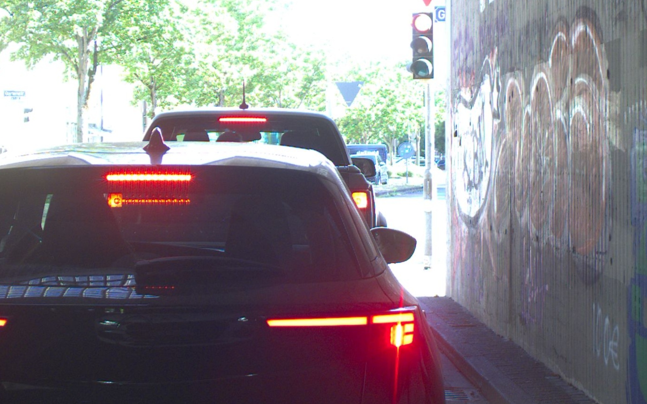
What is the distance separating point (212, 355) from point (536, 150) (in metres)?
7.33

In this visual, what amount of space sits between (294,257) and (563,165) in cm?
601

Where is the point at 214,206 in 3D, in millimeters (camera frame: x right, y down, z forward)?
(-317, 13, 4702)

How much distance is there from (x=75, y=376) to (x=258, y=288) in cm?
57

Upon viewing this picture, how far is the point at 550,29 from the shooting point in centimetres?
1079

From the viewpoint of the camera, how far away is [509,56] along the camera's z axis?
41.4ft

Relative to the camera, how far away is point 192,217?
4.78 meters

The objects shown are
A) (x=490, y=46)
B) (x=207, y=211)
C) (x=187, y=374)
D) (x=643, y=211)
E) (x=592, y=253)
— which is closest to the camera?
(x=187, y=374)

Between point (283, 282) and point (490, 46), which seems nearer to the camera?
point (283, 282)

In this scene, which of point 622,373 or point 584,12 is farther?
point 584,12

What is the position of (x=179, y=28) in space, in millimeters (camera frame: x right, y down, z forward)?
(-5344, -6436, 59955)

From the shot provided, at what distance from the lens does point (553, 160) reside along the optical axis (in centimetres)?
1071

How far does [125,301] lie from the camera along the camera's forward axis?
14.2 feet

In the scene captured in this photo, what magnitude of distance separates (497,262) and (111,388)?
920 cm

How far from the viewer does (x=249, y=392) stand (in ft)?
14.1

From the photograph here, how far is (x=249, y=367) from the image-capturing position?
427 centimetres

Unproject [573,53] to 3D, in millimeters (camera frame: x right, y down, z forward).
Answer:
(1552, -916, 10015)

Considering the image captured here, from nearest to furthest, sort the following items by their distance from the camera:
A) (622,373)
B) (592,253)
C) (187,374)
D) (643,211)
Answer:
(187,374)
(643,211)
(622,373)
(592,253)

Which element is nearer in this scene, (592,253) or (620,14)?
(620,14)

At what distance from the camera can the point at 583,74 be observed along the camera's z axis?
9.68 metres

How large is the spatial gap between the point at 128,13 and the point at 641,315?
4944 cm

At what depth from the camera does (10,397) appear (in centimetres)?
434

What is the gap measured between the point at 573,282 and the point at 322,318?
19.4ft
